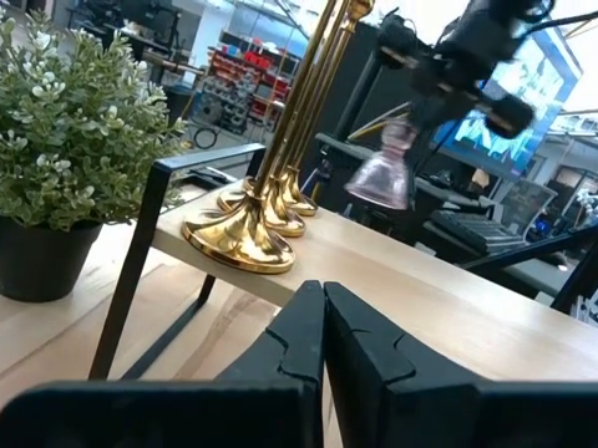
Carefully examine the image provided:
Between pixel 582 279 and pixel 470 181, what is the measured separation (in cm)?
56.6

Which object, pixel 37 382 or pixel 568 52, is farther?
pixel 568 52

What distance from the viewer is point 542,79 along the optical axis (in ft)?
3.82

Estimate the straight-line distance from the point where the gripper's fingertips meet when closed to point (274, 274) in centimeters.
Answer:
11.1

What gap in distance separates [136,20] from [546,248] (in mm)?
3570

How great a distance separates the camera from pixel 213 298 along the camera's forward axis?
443mm

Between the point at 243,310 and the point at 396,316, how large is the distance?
0.829 ft

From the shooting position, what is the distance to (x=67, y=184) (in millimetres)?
255

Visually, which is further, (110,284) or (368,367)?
(110,284)

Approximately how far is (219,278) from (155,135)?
0.15 metres

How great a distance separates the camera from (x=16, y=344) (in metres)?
0.28

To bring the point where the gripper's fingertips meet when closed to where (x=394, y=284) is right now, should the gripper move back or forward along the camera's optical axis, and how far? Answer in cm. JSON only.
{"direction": "forward", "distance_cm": 16.3}

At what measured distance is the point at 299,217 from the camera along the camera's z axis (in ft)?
1.00

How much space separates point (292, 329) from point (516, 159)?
1471 millimetres

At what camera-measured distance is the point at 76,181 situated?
258mm

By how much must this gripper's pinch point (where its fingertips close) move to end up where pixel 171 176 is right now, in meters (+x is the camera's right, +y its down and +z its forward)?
(-0.070, -0.044, 0.090)

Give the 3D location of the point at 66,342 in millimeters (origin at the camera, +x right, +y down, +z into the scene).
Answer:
(-179, 92, 302)

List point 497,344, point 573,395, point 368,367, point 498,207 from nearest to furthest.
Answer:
1. point 573,395
2. point 368,367
3. point 497,344
4. point 498,207

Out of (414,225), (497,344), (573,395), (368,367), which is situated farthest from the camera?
(414,225)

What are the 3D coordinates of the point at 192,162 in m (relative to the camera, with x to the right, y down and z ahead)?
(-0.060, -0.034, 0.224)

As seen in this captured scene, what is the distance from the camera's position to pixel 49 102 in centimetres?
24.5

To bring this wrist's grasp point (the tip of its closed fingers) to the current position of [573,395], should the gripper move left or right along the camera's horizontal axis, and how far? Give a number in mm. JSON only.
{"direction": "right", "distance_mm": 17}

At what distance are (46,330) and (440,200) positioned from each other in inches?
36.45

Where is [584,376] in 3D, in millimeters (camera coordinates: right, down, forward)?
(179, 96, 255)

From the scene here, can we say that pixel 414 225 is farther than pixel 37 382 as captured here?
Yes

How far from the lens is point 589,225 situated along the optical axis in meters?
0.68

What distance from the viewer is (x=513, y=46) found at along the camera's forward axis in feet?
1.33
